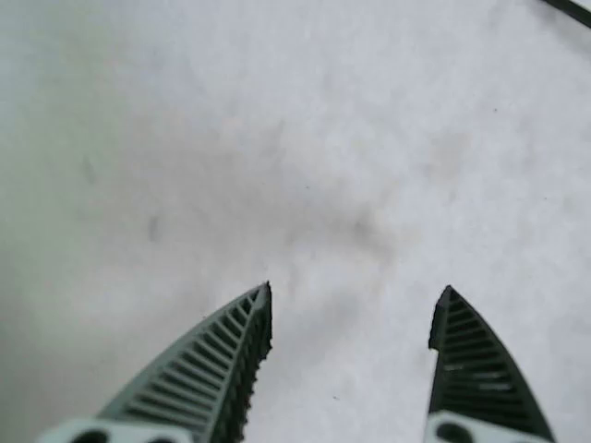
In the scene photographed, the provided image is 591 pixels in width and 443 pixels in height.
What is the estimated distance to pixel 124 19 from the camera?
0.149m

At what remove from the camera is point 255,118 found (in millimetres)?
149

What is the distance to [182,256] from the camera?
155 millimetres

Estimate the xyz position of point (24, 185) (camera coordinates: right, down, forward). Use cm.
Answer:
(-10.1, -1.4, 15.5)

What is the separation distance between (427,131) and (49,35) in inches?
5.50

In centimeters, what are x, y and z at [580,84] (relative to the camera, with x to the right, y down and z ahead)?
(9.8, -4.7, 14.3)

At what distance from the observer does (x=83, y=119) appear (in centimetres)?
15.2

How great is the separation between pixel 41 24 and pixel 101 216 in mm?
72

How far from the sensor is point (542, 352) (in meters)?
0.151

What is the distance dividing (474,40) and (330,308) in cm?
10.7

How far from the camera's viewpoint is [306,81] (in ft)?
0.484

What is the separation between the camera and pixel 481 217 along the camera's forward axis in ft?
0.487

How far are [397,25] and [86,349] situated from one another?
16.4 cm

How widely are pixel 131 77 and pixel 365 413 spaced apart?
15.0 centimetres

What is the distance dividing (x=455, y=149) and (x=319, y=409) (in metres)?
0.107

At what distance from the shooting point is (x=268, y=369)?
157mm

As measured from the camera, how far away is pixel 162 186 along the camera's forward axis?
0.501 feet

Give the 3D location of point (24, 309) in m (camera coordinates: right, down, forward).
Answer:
(-0.103, 0.033, 0.159)
